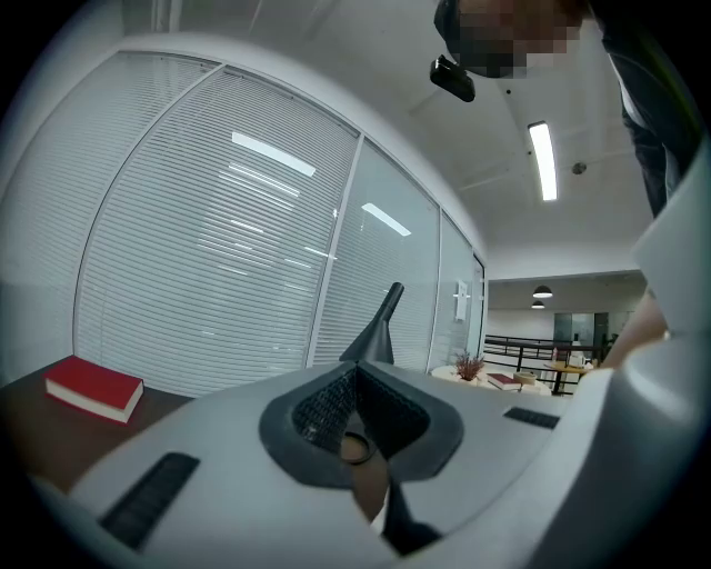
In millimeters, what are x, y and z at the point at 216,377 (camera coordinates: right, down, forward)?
(-537, 365, 481)

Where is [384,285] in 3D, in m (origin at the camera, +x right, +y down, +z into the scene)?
(0.176, 0.016, 1.021)

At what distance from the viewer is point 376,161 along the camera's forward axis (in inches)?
41.01

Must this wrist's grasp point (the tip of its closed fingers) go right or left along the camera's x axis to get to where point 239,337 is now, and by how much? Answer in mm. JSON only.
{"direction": "left", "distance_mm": 458}

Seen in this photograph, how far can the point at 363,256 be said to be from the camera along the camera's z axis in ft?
3.048

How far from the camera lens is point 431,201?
1.483 metres

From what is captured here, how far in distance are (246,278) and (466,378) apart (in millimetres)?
1352

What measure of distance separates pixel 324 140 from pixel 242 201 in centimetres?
61.5

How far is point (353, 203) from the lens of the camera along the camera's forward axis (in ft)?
2.963

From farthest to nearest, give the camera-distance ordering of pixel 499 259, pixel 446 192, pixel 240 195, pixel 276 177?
pixel 499 259 > pixel 446 192 > pixel 276 177 > pixel 240 195

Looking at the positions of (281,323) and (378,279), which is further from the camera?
(378,279)

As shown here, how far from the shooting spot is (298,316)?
0.701m

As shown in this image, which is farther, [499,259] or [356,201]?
[499,259]

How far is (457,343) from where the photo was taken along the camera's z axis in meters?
1.745

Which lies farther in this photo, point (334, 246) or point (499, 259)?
point (499, 259)

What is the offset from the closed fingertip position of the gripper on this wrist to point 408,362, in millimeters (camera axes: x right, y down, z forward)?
(376, 542, 1031)

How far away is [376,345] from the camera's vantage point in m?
0.407

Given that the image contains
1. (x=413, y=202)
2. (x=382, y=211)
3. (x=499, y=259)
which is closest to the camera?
(x=382, y=211)

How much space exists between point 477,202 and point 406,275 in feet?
8.587

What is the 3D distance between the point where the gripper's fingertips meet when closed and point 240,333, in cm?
65.4

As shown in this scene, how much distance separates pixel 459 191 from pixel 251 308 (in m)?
2.822

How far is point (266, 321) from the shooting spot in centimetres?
62.0

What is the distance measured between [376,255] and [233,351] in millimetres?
859

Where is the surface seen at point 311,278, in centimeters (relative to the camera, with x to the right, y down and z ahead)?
(-20.2, -1.8, 74.5)

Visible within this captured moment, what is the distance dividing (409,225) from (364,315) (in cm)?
77.8

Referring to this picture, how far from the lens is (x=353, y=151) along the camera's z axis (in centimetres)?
92.1

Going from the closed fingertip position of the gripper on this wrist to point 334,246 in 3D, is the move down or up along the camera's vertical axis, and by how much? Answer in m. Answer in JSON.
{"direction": "up", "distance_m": 0.232}
